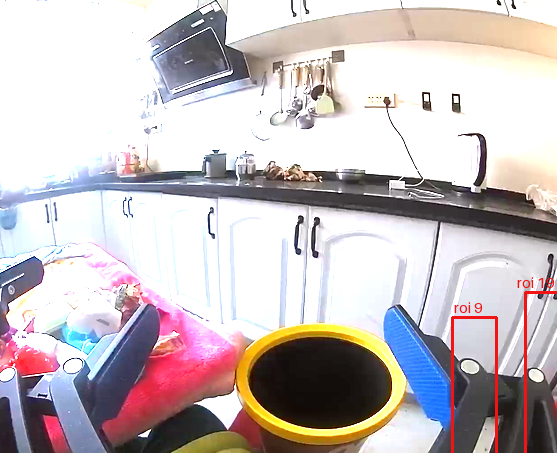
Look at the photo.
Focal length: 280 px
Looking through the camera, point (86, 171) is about 1.9 meters away.
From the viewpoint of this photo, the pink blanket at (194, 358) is 0.3 meters away.
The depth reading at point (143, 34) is 2.1 meters.
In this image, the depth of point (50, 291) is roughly 0.5 meters.
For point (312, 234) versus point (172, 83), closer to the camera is point (312, 234).
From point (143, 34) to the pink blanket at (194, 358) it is 3.1 meters.
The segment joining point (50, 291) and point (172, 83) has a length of 1.8 meters.
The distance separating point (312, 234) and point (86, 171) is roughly 2.1 meters.
